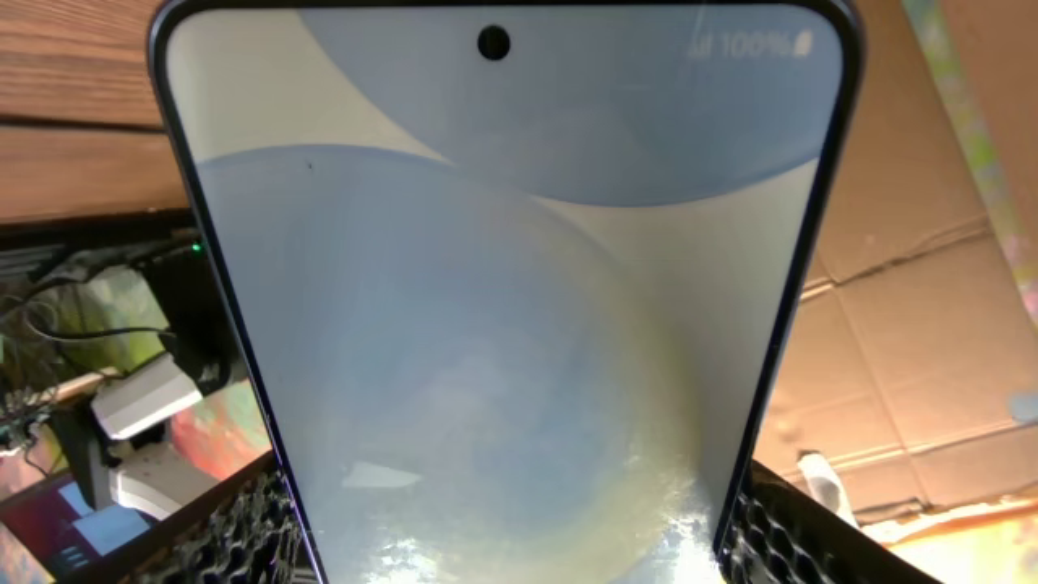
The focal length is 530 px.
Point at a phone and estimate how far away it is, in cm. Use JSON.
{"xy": [510, 180], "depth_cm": 6.2}
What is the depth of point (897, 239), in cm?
79.8
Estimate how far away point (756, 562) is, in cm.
8.2
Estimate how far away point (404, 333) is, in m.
0.072
